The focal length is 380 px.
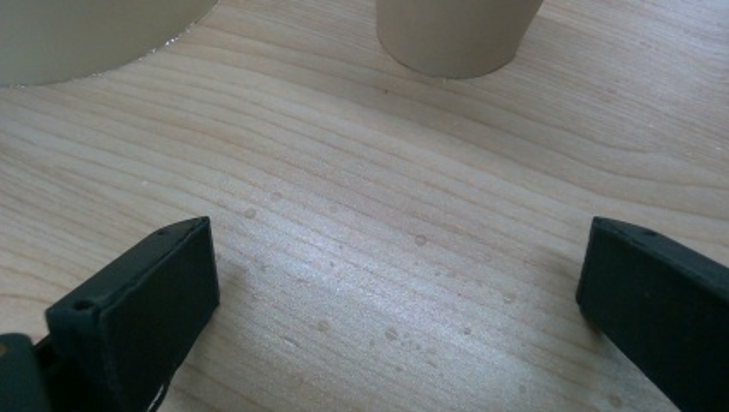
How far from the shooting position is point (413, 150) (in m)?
0.119

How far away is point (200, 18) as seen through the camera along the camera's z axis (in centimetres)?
14.7

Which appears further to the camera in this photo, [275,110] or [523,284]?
[275,110]

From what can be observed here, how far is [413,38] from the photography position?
0.122 metres

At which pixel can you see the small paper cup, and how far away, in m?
[456, 33], 0.114 m

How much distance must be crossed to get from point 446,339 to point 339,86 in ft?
0.291

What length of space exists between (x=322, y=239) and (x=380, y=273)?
0.019 metres

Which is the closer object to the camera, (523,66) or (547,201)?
(547,201)

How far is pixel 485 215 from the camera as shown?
108mm

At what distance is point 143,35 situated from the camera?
0.135m

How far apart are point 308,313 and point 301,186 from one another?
38 millimetres

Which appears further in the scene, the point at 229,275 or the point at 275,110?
the point at 275,110

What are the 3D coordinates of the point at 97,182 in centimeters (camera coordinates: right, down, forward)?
(-8.2, -0.7, 11.4)

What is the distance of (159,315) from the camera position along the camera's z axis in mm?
63

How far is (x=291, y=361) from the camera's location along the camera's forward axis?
0.298ft

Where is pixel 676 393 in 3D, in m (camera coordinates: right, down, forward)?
(0.053, 0.032, 0.063)

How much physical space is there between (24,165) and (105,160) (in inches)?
0.98

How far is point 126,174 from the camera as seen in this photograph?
4.53 inches
